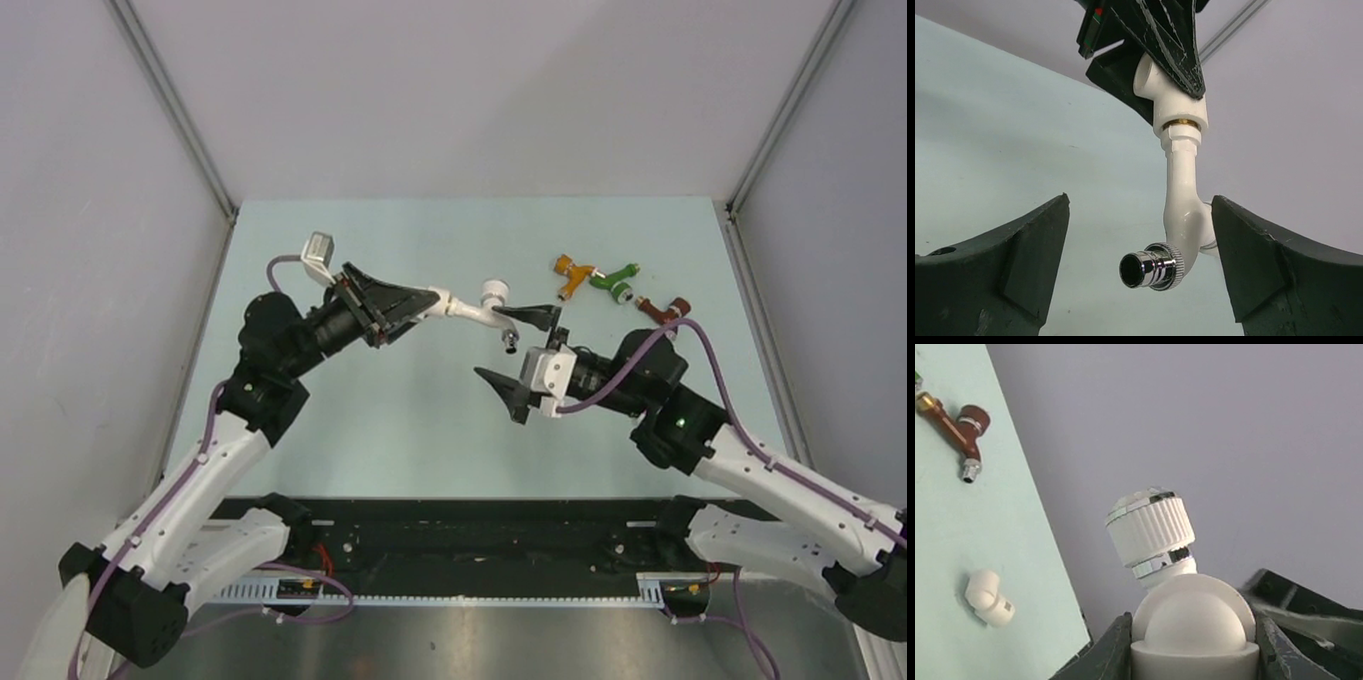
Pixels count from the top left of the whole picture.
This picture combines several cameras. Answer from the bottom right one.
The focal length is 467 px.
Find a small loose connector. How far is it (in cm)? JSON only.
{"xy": [988, 598], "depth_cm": 54.7}
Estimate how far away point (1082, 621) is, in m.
0.823
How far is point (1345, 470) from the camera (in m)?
0.765
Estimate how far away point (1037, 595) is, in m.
0.702
